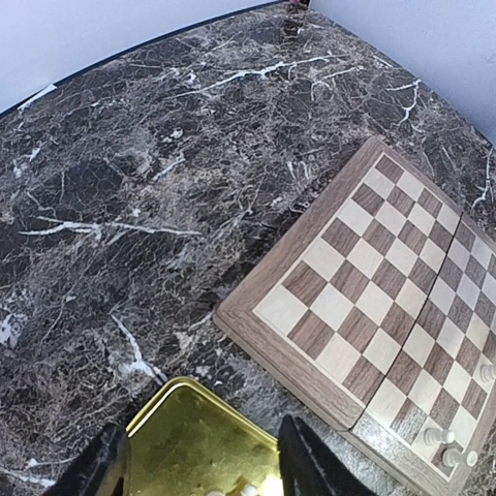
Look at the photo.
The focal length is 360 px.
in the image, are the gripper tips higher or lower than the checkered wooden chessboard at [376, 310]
lower
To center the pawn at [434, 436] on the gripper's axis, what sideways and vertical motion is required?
7.6in to the right, 5.6in down
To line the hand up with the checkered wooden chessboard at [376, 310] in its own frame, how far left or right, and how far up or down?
5.9in to the right, 2.8in down
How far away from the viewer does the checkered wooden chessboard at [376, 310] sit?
10.8in
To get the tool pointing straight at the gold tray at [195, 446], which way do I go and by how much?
0.1in to the left, 5.8in down
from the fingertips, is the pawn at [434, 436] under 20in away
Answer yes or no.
yes
